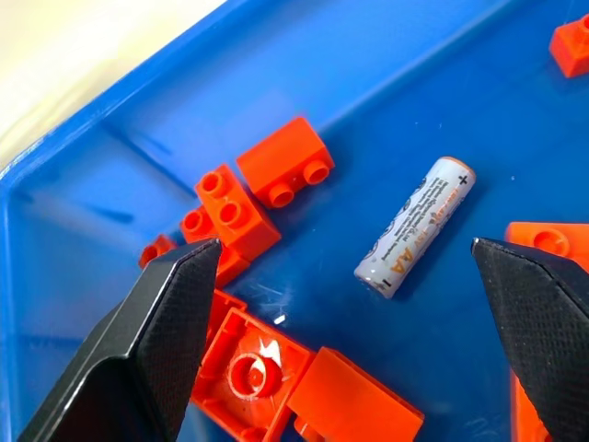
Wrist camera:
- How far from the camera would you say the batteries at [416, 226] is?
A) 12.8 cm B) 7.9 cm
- A
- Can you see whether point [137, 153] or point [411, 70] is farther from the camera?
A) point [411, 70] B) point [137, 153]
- A
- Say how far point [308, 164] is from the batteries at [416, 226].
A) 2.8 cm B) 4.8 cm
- B
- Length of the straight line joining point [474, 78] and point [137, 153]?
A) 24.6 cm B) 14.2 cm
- B
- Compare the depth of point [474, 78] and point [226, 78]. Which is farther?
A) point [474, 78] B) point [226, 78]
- A
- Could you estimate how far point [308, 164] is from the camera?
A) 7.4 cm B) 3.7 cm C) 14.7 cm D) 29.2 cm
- C
